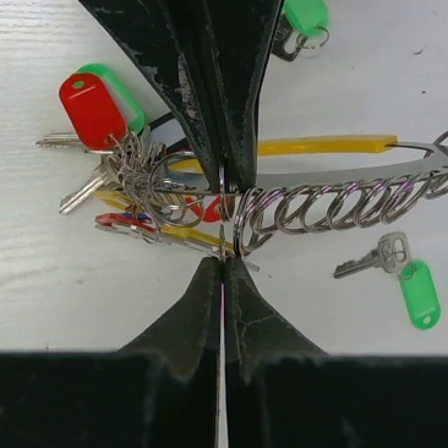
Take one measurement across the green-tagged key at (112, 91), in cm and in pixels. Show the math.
Real size ~ 4.2 cm
Endpoints: (89, 64), (143, 126)
Apparent size = sqrt((143 - 89)**2 + (126 - 64)**2) = 82 px
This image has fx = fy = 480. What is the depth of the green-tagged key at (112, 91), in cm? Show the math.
Distance = focal length * real size / apparent size = 480 * 4.2 / 82 = 24.6 cm
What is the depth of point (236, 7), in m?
0.090
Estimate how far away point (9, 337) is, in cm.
25.1
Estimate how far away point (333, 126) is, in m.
0.277
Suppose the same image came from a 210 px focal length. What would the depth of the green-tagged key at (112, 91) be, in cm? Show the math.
Distance = focal length * real size / apparent size = 210 * 4.2 / 82 = 10.8 cm
